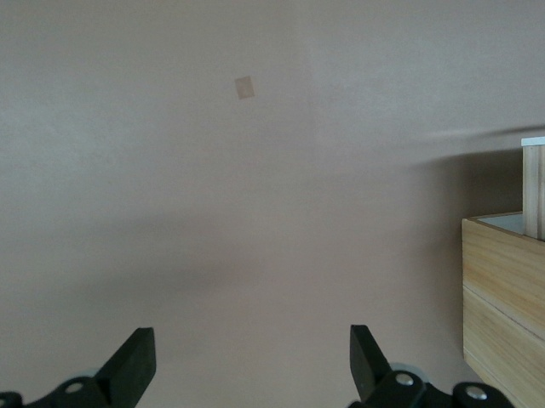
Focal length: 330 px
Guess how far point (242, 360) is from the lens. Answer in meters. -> 0.562 m or so.
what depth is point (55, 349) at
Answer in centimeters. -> Somewhere near 55.2 cm.
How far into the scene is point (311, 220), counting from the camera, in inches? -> It's roughly 20.6 in from the lens.
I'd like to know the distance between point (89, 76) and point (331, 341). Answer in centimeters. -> About 56.4 cm apart.
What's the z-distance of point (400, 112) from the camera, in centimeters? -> It's 49.9 cm away.
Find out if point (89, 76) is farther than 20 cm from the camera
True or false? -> true
